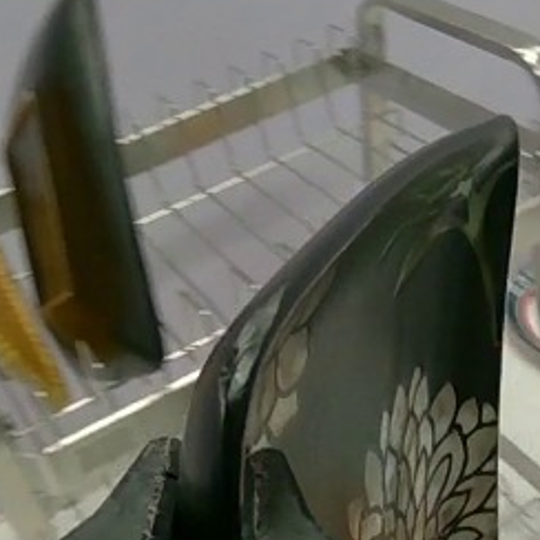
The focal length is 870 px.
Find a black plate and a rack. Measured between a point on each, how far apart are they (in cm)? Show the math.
Black plate: pixel (60, 136), depth ≈ 40.7 cm
Rack: pixel (237, 175), depth ≈ 77.1 cm
Offset across the image ≈ 9.8 cm
Depth offset = 77.1 − 40.7 = 36.4 cm
Total distance = √(offset across the image² + depth offset²) = √(9.8² + 36.4²) = 37.7 cm
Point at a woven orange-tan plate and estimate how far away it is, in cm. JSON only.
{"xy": [1, 326], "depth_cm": 41.5}
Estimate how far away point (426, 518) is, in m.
0.271
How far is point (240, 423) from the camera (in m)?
0.120
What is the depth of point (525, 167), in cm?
53.8
